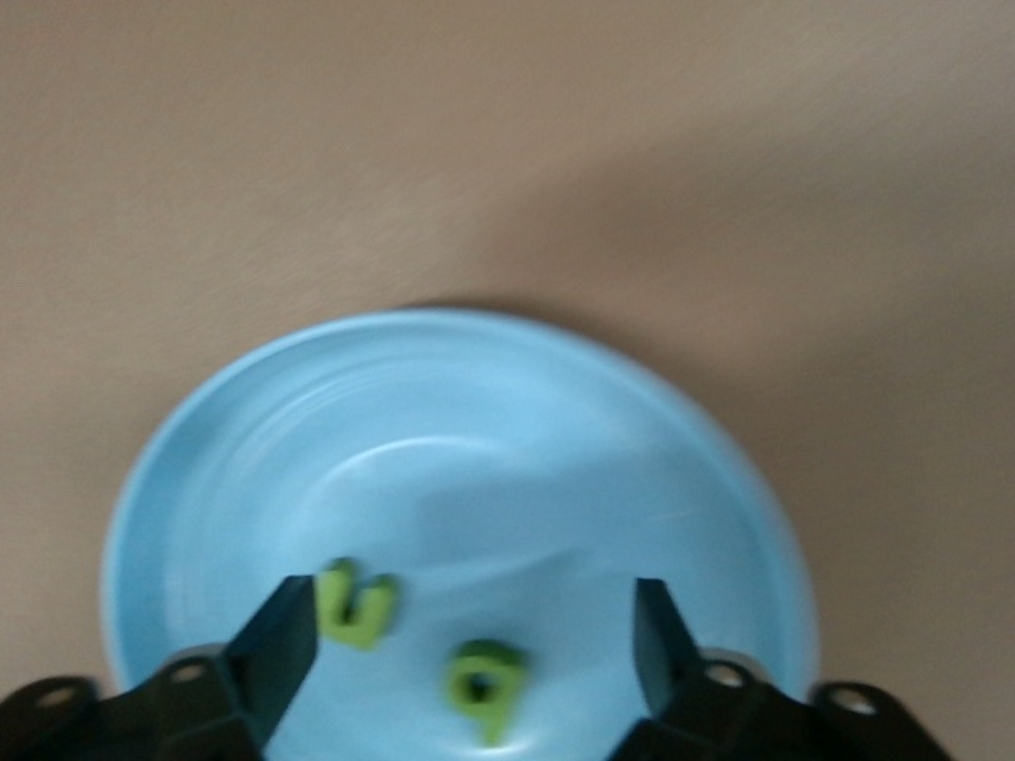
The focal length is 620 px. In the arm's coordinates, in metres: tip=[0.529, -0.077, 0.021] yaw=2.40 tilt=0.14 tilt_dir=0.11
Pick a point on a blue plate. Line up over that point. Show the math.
Blue plate: at (476, 460)
Going straight down, the gripper lands at: (486, 573)
Gap right in the image ≈ -0.003 m
Gap up in the image ≈ 0.037 m
Image right, in the arm's axes = (cos(yaw), sin(yaw)) = (cos(2.40), sin(2.40)) = (-0.737, 0.675)
Image up, in the arm's axes = (-sin(yaw), cos(yaw)) = (-0.675, -0.737)
Move = gap right × image right + gap up × image up = -0.003 × (-0.737, 0.675) + 0.037 × (-0.675, -0.737) = (-0.023, -0.029) m
Target = tip + move = (0.529, -0.077) + (-0.023, -0.029) = (0.506, -0.106) m
Distance to move = √((-0.023)² + (-0.029)²) = 0.037 m
Lined up before the move (within 0.02 m)? 0.037 ≥ 0.02, so no
